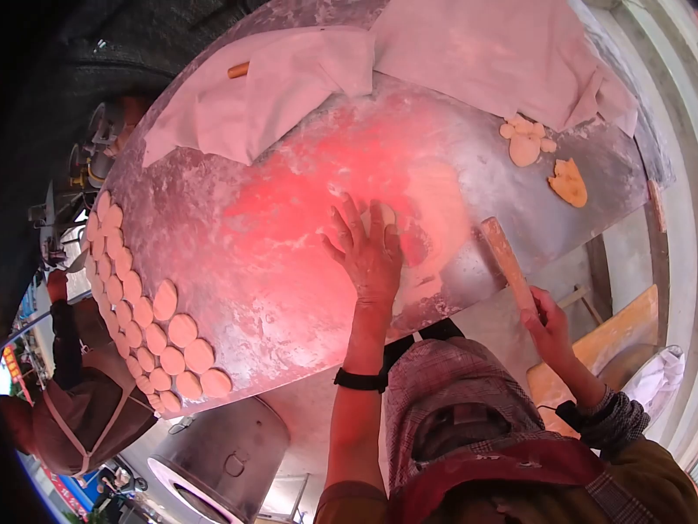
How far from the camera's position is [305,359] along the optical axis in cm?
50.2

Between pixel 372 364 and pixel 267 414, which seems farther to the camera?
pixel 267 414

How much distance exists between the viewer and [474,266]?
40.2 cm

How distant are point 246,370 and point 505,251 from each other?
0.572 m

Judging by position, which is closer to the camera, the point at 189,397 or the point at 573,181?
the point at 573,181

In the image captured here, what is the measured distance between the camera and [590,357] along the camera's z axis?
577 mm

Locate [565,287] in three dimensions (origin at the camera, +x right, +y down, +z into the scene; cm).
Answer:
(102.1, 10.8, 96.1)

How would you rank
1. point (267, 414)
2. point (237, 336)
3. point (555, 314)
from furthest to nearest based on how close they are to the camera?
point (267, 414)
point (237, 336)
point (555, 314)

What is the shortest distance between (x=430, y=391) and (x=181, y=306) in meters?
0.651

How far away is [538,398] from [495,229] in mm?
792

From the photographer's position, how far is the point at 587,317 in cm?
93.5

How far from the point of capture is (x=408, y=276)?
426mm

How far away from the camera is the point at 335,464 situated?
0.270m

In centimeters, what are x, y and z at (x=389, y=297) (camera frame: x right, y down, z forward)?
(5.7, 4.9, 37.0)

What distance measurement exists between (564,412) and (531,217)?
13.25 inches

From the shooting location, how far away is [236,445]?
1.267m

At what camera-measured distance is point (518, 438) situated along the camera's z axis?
8.65 inches

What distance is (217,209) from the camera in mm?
494

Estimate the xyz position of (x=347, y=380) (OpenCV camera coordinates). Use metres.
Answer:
(-0.006, 0.158, 0.334)

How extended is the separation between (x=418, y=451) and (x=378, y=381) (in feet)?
0.618

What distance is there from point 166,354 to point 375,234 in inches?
28.35

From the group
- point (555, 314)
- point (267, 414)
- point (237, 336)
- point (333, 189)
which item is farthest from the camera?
point (267, 414)

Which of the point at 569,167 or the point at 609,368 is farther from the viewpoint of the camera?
the point at 609,368
